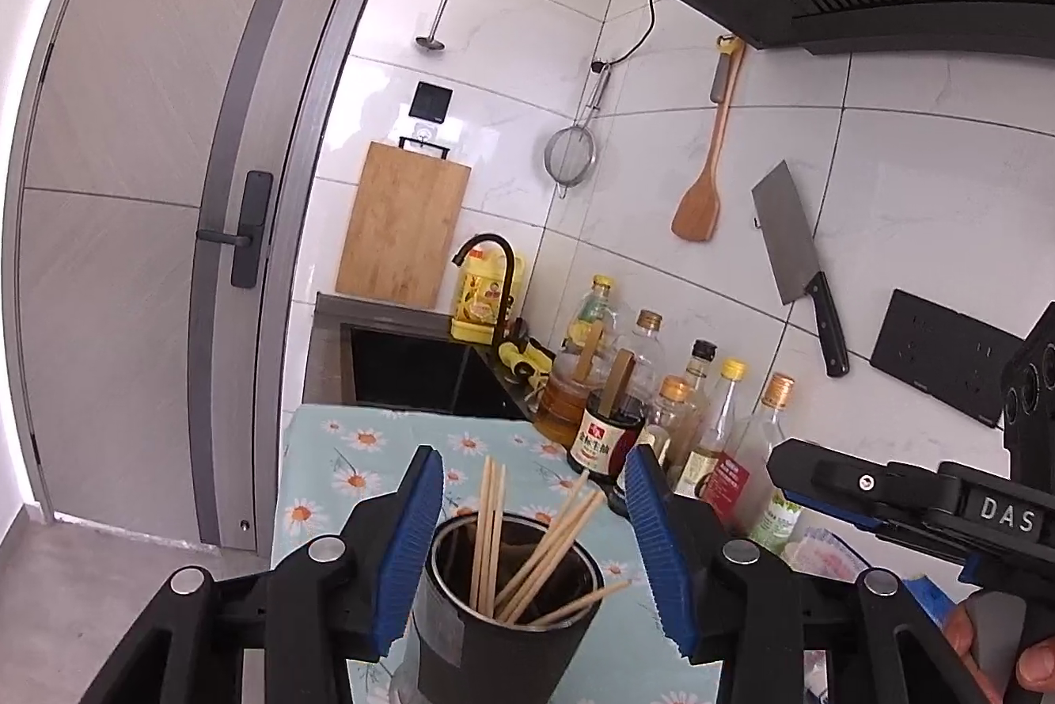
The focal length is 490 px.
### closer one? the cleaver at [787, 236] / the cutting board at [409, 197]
the cleaver

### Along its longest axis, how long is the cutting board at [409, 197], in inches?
14.3 in

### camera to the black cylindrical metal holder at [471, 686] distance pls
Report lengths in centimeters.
22.5 cm

